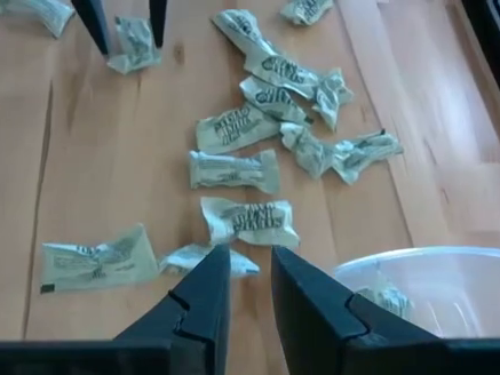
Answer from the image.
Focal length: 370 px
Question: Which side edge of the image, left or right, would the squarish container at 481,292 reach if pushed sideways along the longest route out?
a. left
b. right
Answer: a. left

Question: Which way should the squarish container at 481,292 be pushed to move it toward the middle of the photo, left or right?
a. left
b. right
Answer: a. left

